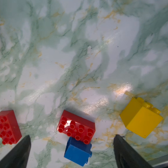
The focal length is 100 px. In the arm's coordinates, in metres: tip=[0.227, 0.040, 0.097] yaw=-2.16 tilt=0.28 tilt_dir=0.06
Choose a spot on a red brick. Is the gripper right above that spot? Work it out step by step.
Red brick: at (76, 128)
Spot straight below the gripper: (78, 101)
Error right in the picture ≈ -0.002 m
Error up in the picture ≈ -0.040 m
Picture right, in the arm's axes = (cos(yaw), sin(yaw)) = (cos(-2.16), sin(-2.16)) = (-0.556, -0.831)
Picture up, in the arm's axes = (-sin(yaw), cos(yaw)) = (0.831, -0.556)
Move = error right × picture right + error up × picture up = -0.002 × (-0.556, -0.831) + (-0.040) × (0.831, -0.556) = (-0.032, 0.024) m
Target = tip + move = (0.227, 0.040) + (-0.032, 0.024) = (0.195, 0.064) m
Length of the move = √((-0.032)² + 0.024²) = 0.040 m
Lined up (within 0.02 m)? 0.040 ≥ 0.02, so no
